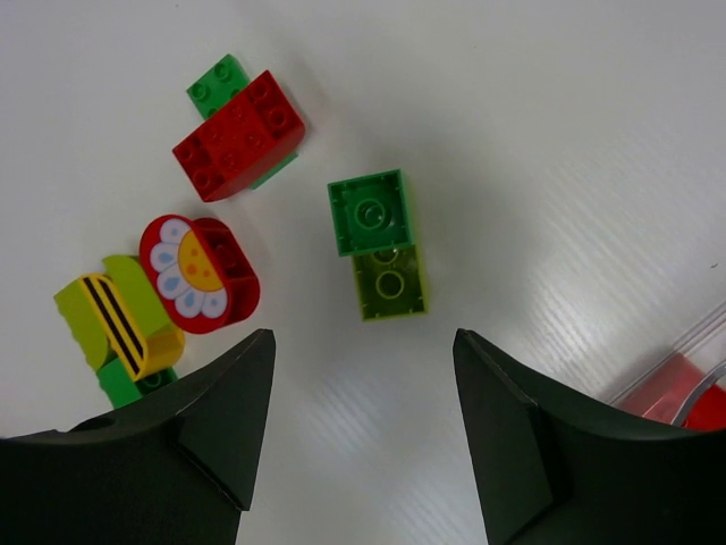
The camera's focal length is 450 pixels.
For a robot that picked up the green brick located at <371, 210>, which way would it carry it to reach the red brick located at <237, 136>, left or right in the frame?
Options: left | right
left
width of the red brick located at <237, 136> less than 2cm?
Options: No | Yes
No
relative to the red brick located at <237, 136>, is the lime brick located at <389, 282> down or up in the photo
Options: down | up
down
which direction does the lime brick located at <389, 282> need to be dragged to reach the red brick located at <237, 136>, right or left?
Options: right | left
left
